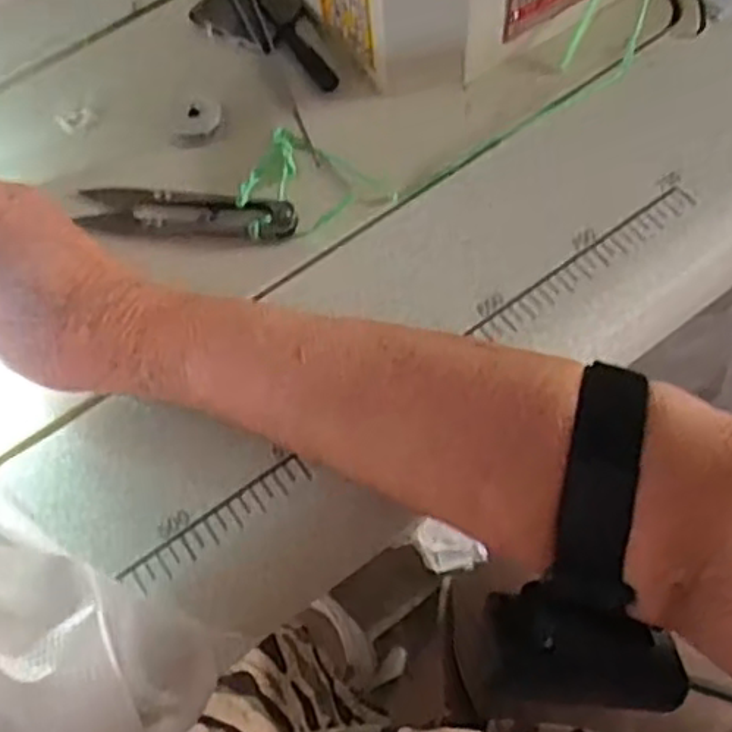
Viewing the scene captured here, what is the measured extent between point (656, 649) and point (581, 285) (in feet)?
0.46

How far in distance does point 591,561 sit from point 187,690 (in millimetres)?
154

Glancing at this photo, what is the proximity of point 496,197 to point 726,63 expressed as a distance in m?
0.13

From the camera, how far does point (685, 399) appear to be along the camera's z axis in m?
0.26

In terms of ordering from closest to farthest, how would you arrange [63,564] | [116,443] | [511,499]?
[511,499] → [63,564] → [116,443]

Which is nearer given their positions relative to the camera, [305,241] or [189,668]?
[189,668]

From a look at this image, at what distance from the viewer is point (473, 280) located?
1.142ft

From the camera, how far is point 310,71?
398mm

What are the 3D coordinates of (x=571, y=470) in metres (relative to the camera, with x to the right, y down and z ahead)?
(0.063, 0.032, 0.260)

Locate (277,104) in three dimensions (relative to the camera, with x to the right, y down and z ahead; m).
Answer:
(-0.040, -0.120, 0.392)

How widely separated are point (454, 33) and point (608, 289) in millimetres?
130

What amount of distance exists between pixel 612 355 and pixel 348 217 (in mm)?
125

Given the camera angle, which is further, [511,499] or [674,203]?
[674,203]

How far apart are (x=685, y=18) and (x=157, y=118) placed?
0.25 m

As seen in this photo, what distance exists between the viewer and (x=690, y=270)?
0.35 metres

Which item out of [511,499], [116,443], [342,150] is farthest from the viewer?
[342,150]

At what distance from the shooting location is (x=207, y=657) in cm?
31.1

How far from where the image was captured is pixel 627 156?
1.208 ft

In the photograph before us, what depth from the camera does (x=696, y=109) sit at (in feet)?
1.22

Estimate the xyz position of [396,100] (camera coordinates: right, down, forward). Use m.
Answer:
(0.014, -0.122, 0.390)

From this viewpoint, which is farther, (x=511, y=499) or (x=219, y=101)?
(x=219, y=101)

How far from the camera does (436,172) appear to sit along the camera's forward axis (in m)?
0.37

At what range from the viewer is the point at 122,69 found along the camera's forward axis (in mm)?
409
